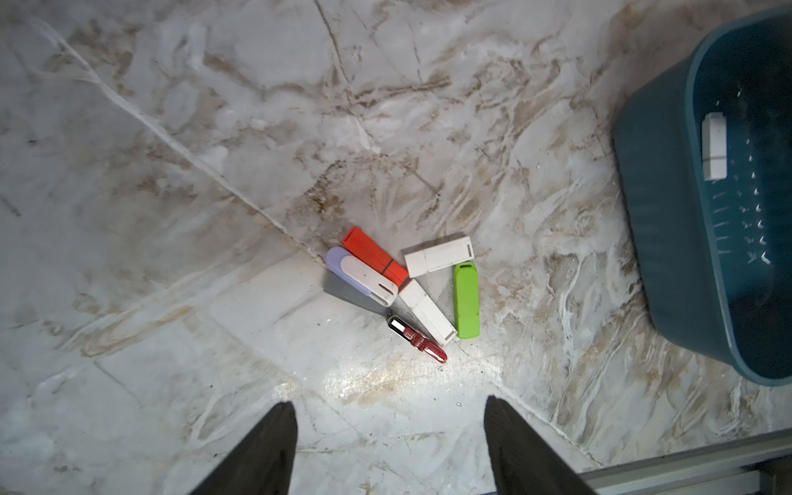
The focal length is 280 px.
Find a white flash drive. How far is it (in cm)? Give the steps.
Location: (449, 253)
Opposite edges: (407, 266), (471, 247)
Apparent size = √((471 - 407)² + (266 - 247)²) = 67 px
Physical size ≈ 5.5 cm
Distance from the camera = focal length · physical size / apparent size = 280 · 5.5 / 67 = 23.0 cm
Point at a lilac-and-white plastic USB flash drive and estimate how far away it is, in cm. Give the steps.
Location: (345, 265)
Opposite edges: (327, 252), (394, 299)
Apparent size = √((394 - 327)² + (299 - 252)²) = 82 px
Physical size ≈ 5.9 cm
Distance from the camera = focal length · physical size / apparent size = 280 · 5.9 / 82 = 20.1 cm
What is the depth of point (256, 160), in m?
0.204
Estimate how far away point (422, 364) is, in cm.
23.0
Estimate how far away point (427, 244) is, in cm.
22.7
